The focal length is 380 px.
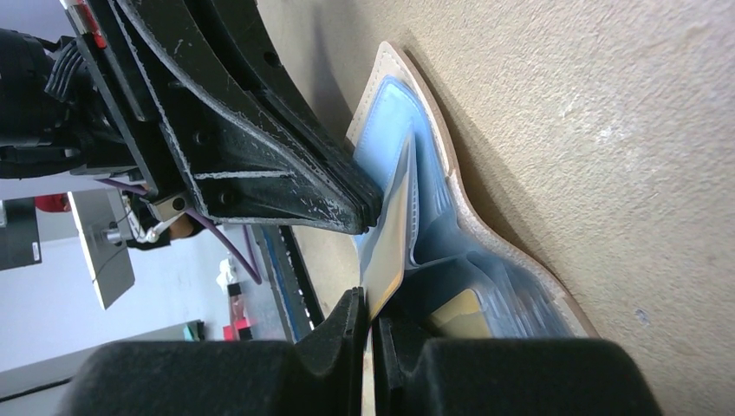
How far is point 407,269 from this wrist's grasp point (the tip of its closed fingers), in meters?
0.036

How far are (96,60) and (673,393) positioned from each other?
20.4 centimetres

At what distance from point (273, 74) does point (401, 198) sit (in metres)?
0.081

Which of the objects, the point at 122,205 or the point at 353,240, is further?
the point at 122,205

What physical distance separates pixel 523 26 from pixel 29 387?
3745 millimetres

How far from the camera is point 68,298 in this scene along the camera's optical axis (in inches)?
109.16

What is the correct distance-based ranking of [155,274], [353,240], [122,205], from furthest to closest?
[155,274]
[122,205]
[353,240]

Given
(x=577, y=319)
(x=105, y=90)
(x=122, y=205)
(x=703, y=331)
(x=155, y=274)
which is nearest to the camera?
(x=703, y=331)

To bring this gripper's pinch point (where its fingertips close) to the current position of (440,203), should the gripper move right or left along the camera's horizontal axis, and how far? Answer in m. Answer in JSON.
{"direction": "right", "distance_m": 0.022}

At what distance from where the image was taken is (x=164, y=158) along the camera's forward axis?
0.169m

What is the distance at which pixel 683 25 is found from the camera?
61 mm

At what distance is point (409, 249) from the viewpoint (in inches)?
4.71

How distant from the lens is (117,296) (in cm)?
134.0

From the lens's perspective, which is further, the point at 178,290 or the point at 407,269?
the point at 178,290

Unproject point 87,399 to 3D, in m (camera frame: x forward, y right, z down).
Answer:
(0.031, -0.024, 0.015)

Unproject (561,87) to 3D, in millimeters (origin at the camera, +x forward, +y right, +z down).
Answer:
(82, 41, -27)

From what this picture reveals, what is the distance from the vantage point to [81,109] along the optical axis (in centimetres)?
19.6

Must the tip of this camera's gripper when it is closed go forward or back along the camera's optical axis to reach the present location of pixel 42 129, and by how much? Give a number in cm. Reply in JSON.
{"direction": "forward", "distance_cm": 3.7}

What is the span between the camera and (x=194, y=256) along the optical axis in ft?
10.636

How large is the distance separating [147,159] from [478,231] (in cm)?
14.4

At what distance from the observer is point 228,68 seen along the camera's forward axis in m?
0.154

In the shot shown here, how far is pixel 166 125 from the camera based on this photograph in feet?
0.497

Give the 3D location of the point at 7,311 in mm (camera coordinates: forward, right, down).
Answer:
(2621, -2582, 700)

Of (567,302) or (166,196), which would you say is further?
(166,196)

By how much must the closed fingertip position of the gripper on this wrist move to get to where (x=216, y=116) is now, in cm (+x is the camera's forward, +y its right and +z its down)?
(1.0, -6.4, -7.6)

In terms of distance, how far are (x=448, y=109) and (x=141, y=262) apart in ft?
11.776

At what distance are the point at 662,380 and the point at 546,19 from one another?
7.9 centimetres
